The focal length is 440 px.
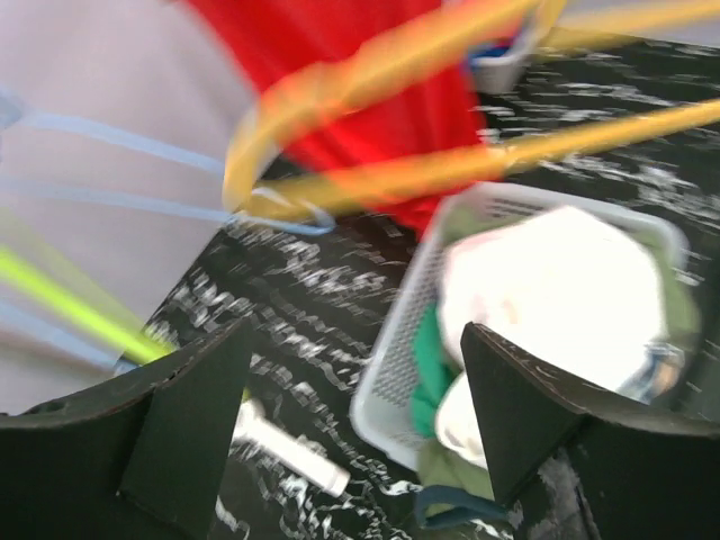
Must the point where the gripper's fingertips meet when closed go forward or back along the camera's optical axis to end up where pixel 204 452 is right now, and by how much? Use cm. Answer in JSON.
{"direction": "back", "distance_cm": 4.3}

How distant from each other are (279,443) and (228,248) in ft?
1.211

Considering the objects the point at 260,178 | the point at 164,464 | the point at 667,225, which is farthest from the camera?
the point at 260,178

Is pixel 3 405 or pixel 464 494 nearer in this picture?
pixel 464 494

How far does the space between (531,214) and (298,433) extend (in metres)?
0.428

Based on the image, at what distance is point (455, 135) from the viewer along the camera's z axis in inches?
18.99

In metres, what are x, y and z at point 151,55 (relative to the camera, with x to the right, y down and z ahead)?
(-0.290, -0.301, 0.598)

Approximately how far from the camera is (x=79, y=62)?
53.6cm

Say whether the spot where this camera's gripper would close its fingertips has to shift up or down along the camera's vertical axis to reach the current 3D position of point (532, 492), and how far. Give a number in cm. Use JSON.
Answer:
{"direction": "down", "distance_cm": 2.2}

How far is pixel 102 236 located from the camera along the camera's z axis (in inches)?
25.88

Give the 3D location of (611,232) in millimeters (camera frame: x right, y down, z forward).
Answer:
(249, -42, 434)

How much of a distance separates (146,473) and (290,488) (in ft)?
1.863

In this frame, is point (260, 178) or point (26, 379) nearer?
point (26, 379)

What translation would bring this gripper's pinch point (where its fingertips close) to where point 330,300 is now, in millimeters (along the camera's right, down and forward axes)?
(-47, 22, 536)

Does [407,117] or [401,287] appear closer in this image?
[407,117]

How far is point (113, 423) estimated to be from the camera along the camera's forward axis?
0.065 meters

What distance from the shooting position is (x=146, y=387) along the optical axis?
0.084 meters

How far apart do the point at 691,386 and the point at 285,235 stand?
61.0 cm

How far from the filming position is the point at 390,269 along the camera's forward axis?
0.673 metres

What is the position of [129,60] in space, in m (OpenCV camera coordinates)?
(-0.309, -0.286, 0.579)

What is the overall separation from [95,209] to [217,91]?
0.863ft

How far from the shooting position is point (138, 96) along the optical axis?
608mm

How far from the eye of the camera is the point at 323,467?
55.9 centimetres

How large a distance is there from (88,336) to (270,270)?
0.314 m

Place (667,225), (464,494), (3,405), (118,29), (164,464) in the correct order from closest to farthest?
(164,464), (464,494), (667,225), (118,29), (3,405)

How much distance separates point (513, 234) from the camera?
44.7 centimetres

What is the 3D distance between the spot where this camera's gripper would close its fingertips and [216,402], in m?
0.052
